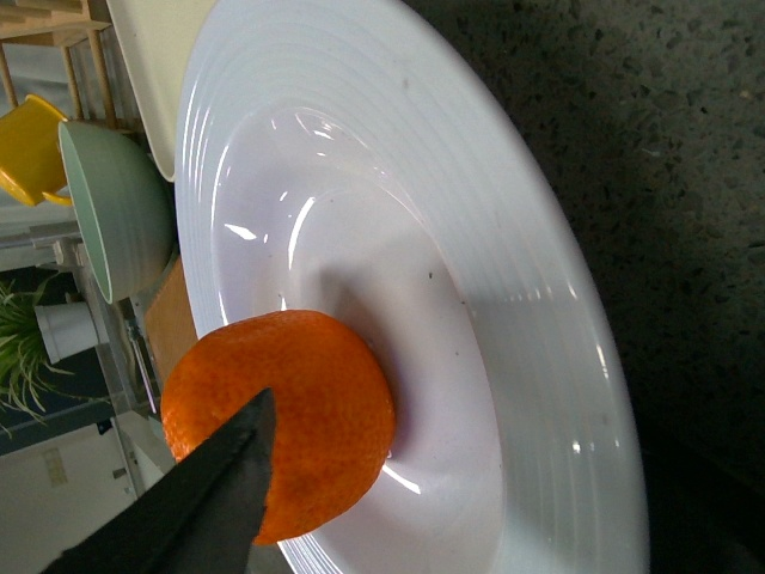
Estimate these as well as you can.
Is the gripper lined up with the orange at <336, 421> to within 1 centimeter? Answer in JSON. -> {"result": false}
